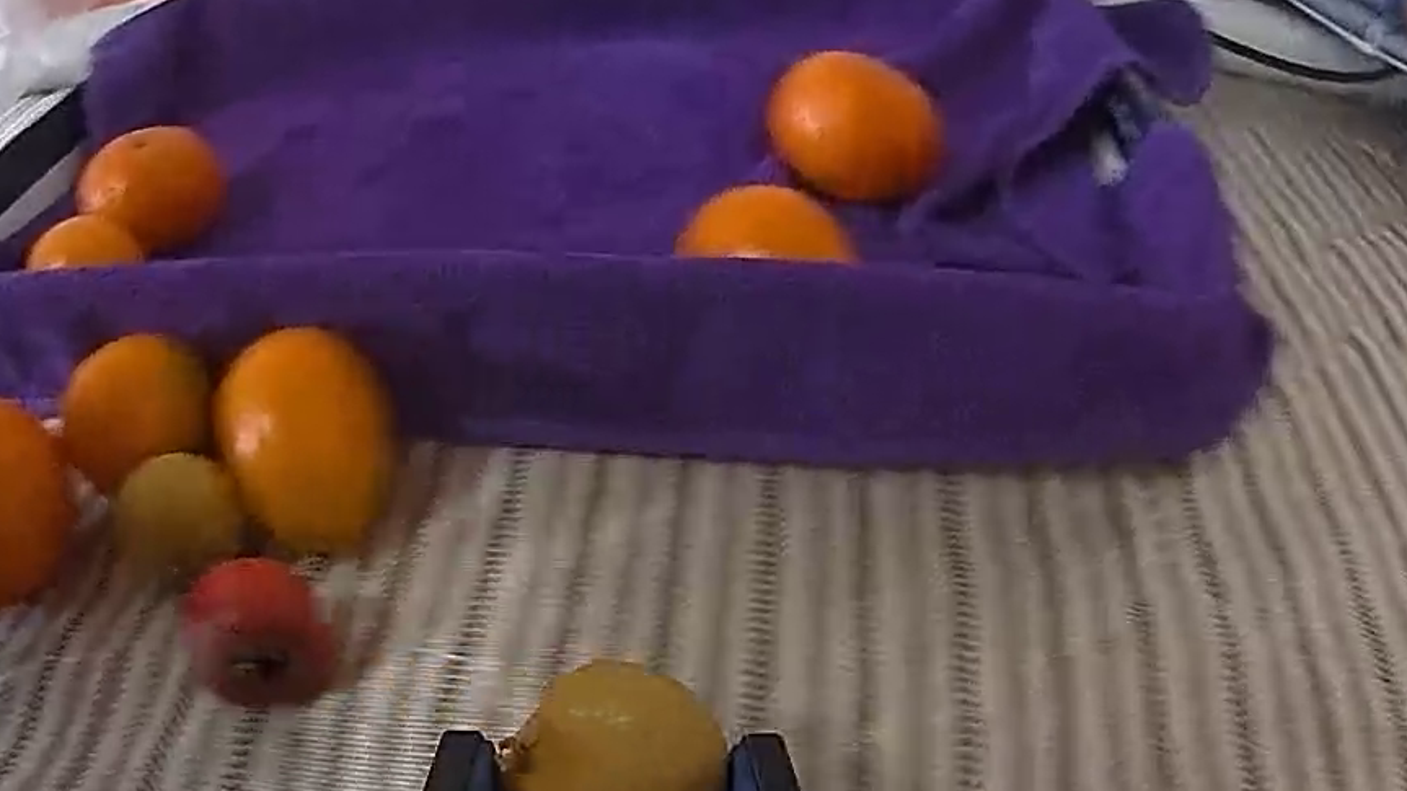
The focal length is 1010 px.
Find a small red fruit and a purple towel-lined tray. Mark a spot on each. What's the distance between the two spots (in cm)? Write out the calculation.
Small red fruit: at (260, 630), depth ≈ 15.1 cm
Purple towel-lined tray: at (594, 83), depth ≈ 29.3 cm
Difference in the image plane ≈ 15.9 cm
Depth difference = 29.3 - 15.1 = 14.2 cm
Total distance = sqrt(difference in the image plane^2 + depth difference^2) = sqrt(15.9^2 + 14.2^2) = 21.3 cm
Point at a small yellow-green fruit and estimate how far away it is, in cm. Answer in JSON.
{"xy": [178, 511], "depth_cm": 16.9}
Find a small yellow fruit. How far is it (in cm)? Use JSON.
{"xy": [618, 772], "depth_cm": 11.2}
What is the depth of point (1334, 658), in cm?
13.9
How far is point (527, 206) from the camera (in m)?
0.248
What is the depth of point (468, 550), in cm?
17.8
